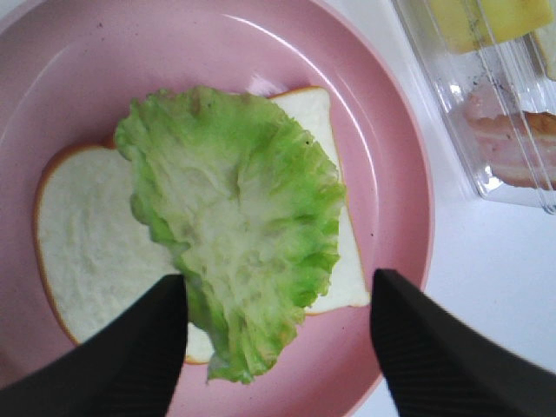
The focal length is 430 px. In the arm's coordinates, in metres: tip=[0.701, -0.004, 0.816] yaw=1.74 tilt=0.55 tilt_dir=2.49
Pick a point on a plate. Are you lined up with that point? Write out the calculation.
Plate: at (76, 58)
Spot straight below the gripper: (199, 259)
Gap right in the picture ≈ -0.051 m
Gap up in the picture ≈ 0.082 m
Picture right, in the arm's axes = (cos(yaw), sin(yaw)) = (cos(1.74), sin(1.74)) = (-0.168, 0.986)
Picture up, in the arm's axes = (-sin(yaw), cos(yaw)) = (-0.986, -0.168)
Move = gap right × picture right + gap up × picture up = -0.051 × (-0.168, 0.986) + 0.082 × (-0.986, -0.168) = (-0.072, -0.064) m
Target = tip + move = (0.701, -0.004) + (-0.072, -0.064) = (0.629, -0.068) m
Distance to move = √((-0.072)² + (-0.064)²) = 0.096 m
Lined up (within 0.02 m)? 0.096 ≥ 0.02, so no
